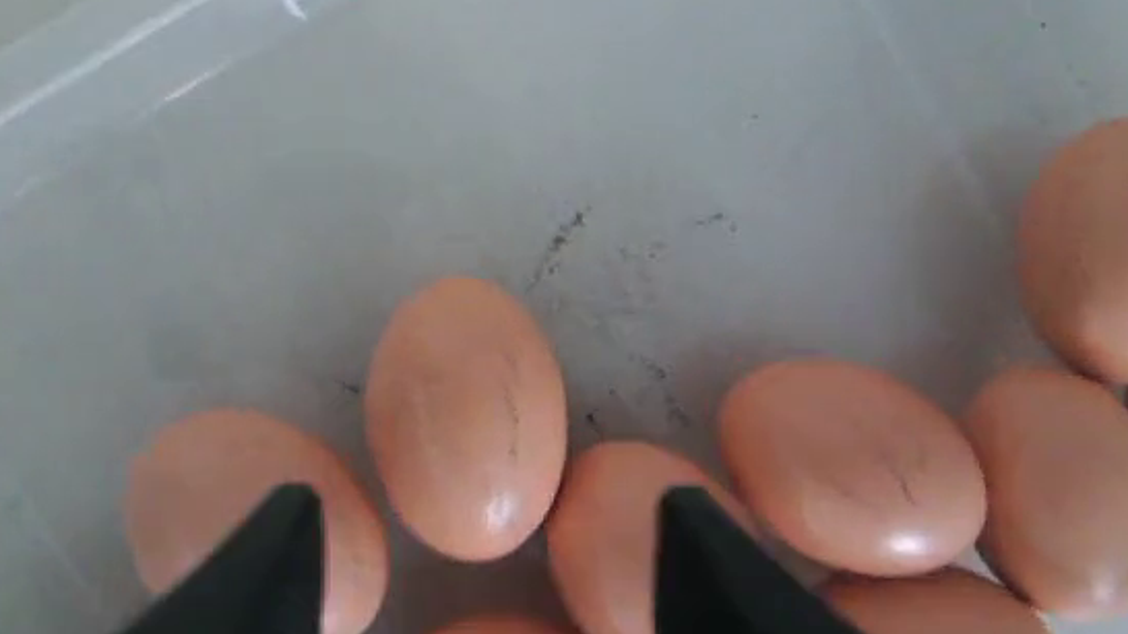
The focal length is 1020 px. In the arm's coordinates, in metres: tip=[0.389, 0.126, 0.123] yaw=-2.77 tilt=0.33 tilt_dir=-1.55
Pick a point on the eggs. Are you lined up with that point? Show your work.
Eggs: pixel (467, 420)
Going straight down, the gripper lands at: (451, 431)
Error right in the image ≈ 0.003 m
Error up in the image ≈ 0.002 m
Image right, in the arm's axes = (cos(yaw), sin(yaw)) = (cos(-2.77), sin(-2.77)) = (-0.932, -0.363)
Image up, in the arm's axes = (-sin(yaw), cos(yaw)) = (0.363, -0.932)
Move = error right × image right + error up × image up = 0.003 × (-0.932, -0.363) + 0.002 × (0.363, -0.932) = (-0.002, -0.003) m
New position = tip + move = (0.389, 0.126) + (-0.002, -0.003) = (0.387, 0.123) m
Distance to move = √((-0.002)² + (-0.003)²) = 0.004 m
Lined up (within 0.02 m)? 0.004 < 0.02, so yes
